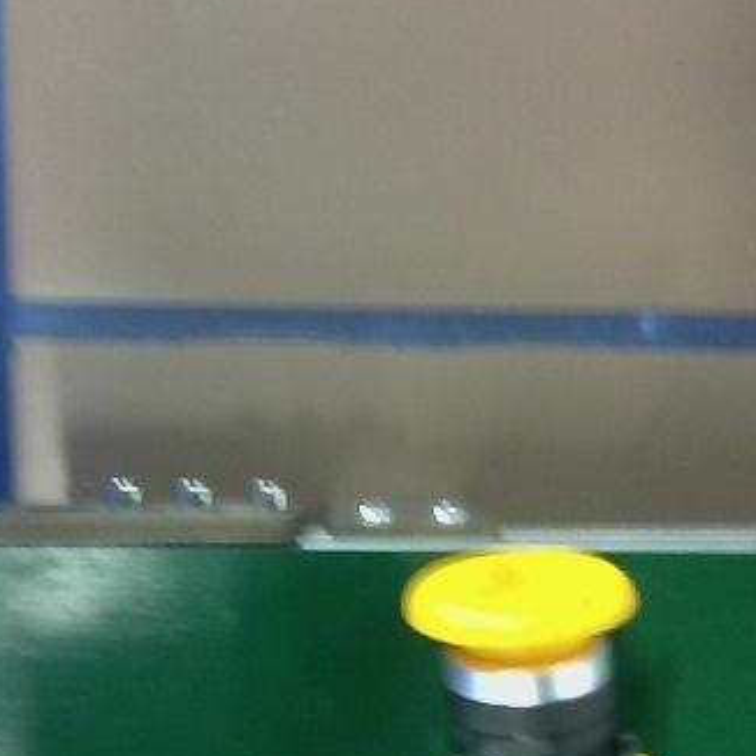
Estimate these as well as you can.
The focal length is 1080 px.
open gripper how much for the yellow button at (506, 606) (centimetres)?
About 2 centimeters
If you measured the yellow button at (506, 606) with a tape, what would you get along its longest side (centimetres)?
About 4 centimeters
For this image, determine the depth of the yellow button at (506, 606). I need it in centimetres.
About 20 centimeters
